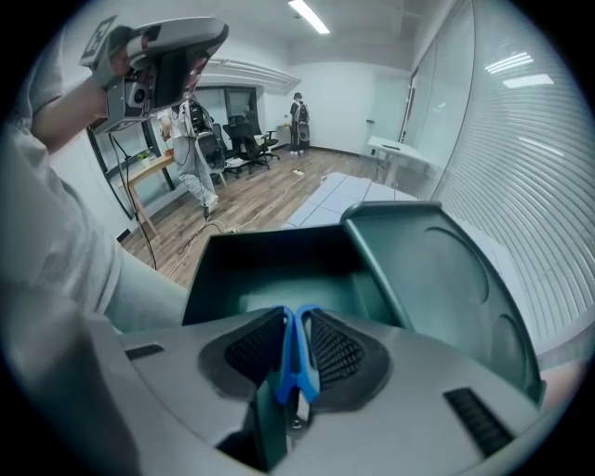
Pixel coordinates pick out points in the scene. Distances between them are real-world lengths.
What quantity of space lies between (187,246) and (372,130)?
15.197 ft

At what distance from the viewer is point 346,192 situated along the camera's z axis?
30.5 cm

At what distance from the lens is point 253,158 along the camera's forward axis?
92.31 inches

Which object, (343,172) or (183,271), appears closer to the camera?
(183,271)

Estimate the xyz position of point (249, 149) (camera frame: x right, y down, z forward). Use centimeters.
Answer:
(-87.6, -161.1, 218.9)

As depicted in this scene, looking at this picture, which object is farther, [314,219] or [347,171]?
[347,171]

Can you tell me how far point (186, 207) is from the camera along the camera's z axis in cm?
175.9

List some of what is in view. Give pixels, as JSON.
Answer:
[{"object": "open dark green container", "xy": [271, 271]}, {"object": "blue-handled scissors", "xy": [296, 358]}]

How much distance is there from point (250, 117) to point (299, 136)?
133.8cm

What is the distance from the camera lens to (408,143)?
174.7 cm

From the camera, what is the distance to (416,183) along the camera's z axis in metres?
1.194

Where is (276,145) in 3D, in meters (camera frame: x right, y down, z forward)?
(-0.679, -2.914, 3.866)

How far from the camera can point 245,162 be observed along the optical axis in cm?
279.1

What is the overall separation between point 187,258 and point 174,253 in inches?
9.09

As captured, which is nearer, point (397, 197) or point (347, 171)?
point (397, 197)

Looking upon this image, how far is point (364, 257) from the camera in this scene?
3.72 inches

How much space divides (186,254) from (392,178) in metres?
2.271

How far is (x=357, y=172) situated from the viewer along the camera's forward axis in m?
2.815
